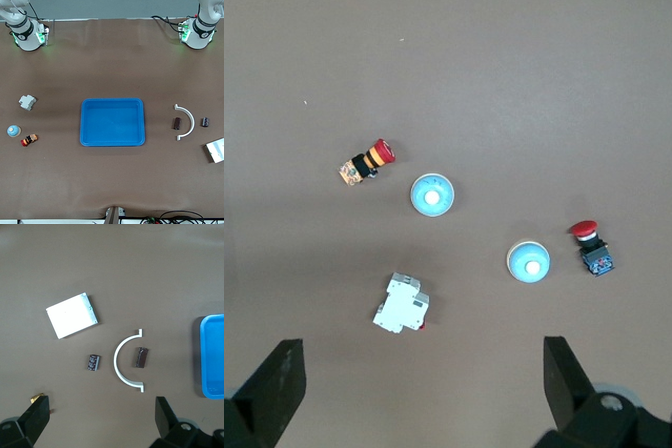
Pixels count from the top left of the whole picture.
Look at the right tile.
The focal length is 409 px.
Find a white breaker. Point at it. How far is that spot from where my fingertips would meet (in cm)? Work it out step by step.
Where the fingertips would meet: pixel (423, 345), depth ≈ 16.4 cm
White breaker: pixel (403, 304), depth ≈ 59.6 cm
Forward = object depth − fingertip depth = 59.6 − 16.4 = 43.2 cm
Right of the fingertips ≈ -5.8 cm
Down from the fingertips ≈ 9.7 cm
Straight-line distance = √(forward² + right² + down²) = √(43.2² + (-5.8)² + 9.7²) = 44.7 cm
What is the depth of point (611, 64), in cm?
58.9
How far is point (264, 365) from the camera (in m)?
0.128
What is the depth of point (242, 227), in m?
0.613
